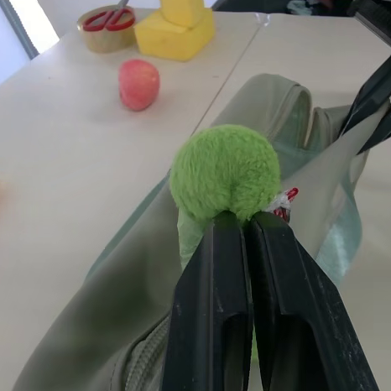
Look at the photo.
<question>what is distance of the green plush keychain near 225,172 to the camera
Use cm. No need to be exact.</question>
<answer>9 cm.</answer>
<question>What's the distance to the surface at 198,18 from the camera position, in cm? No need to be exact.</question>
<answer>53 cm.</answer>
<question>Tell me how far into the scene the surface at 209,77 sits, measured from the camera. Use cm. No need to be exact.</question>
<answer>51 cm.</answer>
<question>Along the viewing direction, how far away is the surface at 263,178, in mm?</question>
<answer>93 mm.</answer>
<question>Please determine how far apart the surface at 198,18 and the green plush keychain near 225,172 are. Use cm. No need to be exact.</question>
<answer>52 cm.</answer>
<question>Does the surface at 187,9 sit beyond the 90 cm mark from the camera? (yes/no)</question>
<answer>No.</answer>
